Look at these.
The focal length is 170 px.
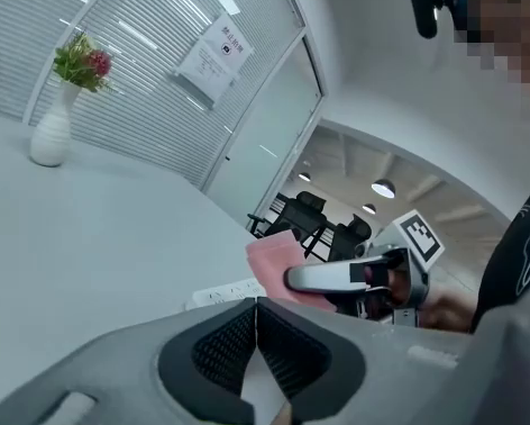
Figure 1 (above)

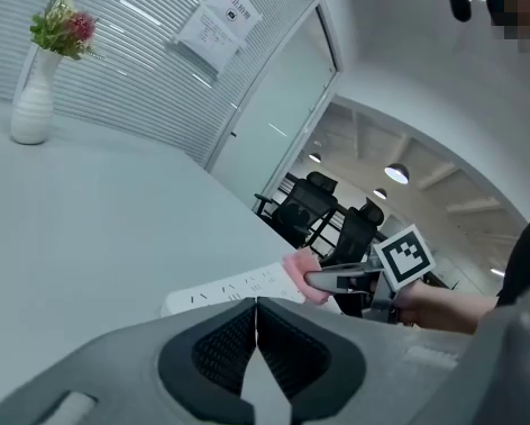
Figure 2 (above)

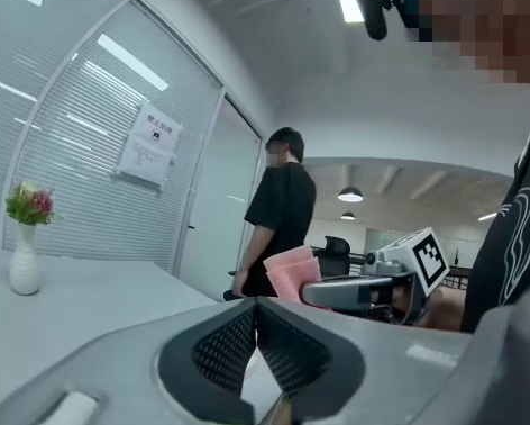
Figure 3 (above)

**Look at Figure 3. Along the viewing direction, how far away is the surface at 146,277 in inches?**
That's 27.3 inches.

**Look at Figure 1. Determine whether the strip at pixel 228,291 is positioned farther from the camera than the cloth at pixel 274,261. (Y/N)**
Y.

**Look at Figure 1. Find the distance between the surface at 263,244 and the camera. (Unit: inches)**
Approximately 7.1 inches.

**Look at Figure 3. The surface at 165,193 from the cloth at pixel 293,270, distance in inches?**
Just about 47.7 inches.

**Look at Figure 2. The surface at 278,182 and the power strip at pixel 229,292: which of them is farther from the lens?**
It would be the surface at 278,182.

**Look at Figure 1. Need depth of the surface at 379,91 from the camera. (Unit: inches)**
About 72.5 inches.

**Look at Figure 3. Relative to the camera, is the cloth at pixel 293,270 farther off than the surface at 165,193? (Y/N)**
N.

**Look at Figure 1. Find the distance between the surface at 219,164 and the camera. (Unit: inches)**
It's 50.3 inches away.

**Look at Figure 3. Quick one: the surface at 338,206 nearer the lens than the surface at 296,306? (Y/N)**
N.

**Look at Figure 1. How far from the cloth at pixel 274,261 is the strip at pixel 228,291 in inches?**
Roughly 4.3 inches.

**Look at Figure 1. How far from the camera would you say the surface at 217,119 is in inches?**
The depth is 41.6 inches.

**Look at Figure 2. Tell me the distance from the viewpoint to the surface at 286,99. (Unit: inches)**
About 59.1 inches from the camera.

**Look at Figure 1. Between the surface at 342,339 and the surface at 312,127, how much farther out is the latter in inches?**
About 79.9 inches further away.

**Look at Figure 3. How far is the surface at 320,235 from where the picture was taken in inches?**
It's 182.3 inches away.

